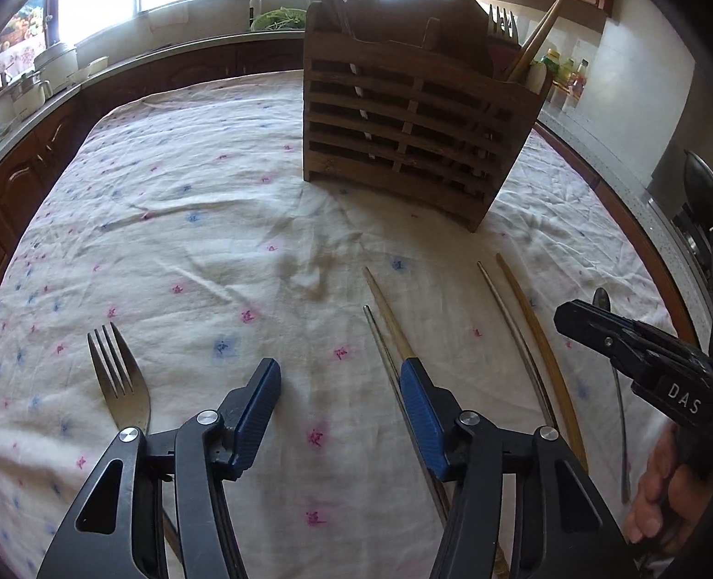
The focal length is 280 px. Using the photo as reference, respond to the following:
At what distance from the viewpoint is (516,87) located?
111 mm

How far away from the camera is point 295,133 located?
0.246 meters

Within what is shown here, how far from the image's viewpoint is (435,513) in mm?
94

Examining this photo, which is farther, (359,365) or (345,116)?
(345,116)

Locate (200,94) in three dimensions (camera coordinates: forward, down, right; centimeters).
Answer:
(29.8, -29.0, -22.3)

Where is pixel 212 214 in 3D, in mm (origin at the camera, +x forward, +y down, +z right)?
(170, -51, -97)

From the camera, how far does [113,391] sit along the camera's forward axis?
0.310ft

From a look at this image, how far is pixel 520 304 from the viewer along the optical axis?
0.169 meters

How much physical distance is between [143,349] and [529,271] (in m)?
0.257

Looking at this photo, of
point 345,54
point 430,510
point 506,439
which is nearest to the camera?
point 506,439

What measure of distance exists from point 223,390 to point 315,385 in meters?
0.042

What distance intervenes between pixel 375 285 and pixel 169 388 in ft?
0.394

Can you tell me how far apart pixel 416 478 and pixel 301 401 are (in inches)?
2.48

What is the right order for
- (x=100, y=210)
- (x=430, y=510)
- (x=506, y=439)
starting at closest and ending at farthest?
(x=506, y=439) → (x=430, y=510) → (x=100, y=210)

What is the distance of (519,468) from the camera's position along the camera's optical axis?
61mm

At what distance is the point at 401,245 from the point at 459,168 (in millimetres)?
68

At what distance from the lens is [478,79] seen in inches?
4.58

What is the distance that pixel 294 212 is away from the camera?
181 millimetres

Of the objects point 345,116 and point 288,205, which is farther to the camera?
point 288,205

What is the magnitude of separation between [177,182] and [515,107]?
249 mm

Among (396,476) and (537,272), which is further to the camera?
(537,272)

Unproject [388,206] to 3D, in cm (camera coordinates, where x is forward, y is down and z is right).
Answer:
(19.9, -6.0, 2.4)

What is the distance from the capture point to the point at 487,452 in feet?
0.202
